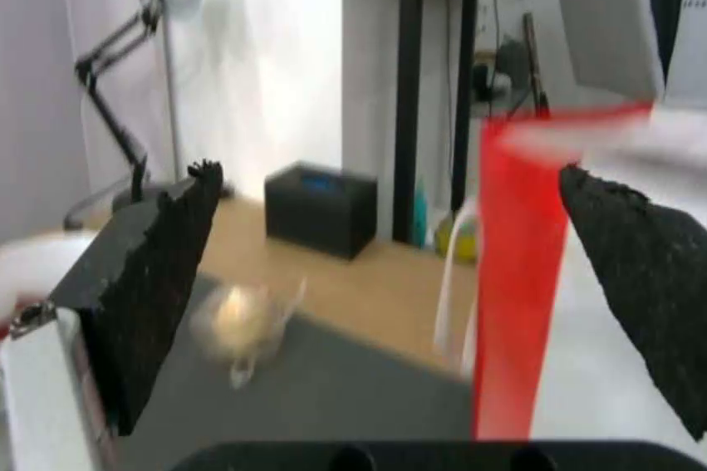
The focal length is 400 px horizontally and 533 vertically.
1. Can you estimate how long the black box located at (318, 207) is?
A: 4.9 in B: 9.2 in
B: 9.2 in
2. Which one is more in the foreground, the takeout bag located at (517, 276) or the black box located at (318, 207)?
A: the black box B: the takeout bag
B: the takeout bag
